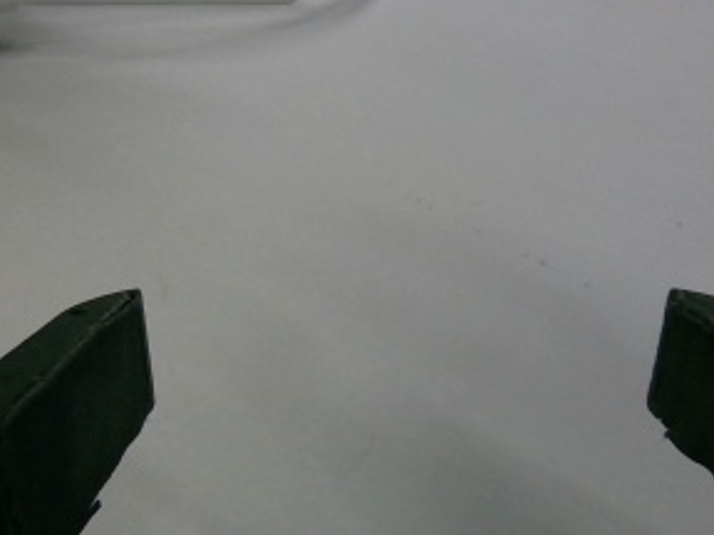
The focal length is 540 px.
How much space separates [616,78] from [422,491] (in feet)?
0.67

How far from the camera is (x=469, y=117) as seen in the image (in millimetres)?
220

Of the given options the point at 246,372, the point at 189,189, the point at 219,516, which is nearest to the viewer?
the point at 219,516

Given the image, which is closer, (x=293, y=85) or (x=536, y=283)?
(x=536, y=283)

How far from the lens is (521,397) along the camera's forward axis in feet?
0.47

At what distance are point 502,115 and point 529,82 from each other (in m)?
0.03

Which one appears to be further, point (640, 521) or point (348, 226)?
point (348, 226)

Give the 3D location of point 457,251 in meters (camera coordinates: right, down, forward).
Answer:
(0.032, -0.005, 0.174)

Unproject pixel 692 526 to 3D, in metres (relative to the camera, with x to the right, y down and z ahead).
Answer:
(0.076, 0.059, 0.122)

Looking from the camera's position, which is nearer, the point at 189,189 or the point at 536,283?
the point at 536,283

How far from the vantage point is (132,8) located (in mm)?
279

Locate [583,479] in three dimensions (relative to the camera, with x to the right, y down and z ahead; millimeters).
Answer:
(54, 51, 129)

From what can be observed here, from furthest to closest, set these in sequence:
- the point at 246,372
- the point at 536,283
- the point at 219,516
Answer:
the point at 536,283, the point at 246,372, the point at 219,516

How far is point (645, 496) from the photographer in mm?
126

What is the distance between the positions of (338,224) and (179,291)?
0.06 meters

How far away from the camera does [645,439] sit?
13.5 cm

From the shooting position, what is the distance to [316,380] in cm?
14.5

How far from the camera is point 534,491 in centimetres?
12.7

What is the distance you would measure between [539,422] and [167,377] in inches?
3.88

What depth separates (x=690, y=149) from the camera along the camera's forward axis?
0.21 m

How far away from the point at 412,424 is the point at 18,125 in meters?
0.20

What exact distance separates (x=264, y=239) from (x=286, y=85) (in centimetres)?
9.1

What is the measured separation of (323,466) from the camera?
13.0cm
